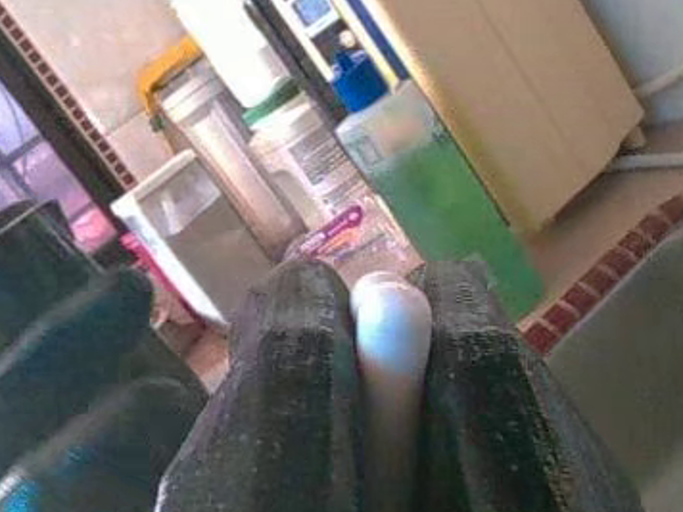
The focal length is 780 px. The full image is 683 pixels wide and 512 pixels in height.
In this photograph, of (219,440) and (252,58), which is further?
(252,58)

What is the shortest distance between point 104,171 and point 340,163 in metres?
0.436

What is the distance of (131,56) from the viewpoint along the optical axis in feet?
3.597

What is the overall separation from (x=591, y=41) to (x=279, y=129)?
0.353 m

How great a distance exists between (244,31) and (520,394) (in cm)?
79.6

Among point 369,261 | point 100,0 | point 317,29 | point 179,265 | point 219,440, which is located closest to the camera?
point 219,440

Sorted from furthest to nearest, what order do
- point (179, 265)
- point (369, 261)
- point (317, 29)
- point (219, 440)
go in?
point (179, 265), point (369, 261), point (317, 29), point (219, 440)

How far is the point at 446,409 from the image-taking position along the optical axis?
0.223 feet

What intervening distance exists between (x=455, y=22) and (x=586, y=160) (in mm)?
147

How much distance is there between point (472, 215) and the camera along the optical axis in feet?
1.662

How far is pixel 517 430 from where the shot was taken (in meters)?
0.064

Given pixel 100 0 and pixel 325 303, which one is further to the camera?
pixel 100 0

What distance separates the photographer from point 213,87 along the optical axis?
1.025 meters

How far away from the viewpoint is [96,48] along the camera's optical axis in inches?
42.51

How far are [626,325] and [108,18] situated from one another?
860 millimetres

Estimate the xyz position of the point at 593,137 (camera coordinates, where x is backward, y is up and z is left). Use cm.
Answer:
(-59.6, 9.1, -19.2)

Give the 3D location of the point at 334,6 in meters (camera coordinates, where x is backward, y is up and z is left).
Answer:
(-0.564, 0.183, 0.005)

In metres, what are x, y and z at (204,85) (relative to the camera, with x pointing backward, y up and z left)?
(-1.021, 0.229, 0.183)

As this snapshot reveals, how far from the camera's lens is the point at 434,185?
0.496 meters

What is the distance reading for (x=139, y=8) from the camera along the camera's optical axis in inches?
43.12

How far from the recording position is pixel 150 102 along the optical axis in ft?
3.445

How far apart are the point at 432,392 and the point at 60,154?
110.4cm

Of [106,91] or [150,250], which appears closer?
[150,250]
